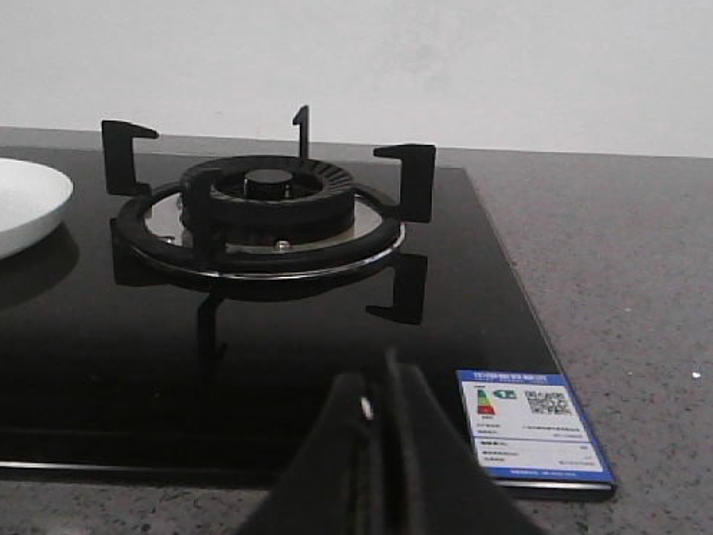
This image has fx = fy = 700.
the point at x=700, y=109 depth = 70.2 cm
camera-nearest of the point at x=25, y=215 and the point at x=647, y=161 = The point at x=25, y=215
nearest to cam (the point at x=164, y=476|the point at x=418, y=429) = The point at x=418, y=429
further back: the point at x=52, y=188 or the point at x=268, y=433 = The point at x=52, y=188
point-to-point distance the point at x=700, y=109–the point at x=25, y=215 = 62.2 cm
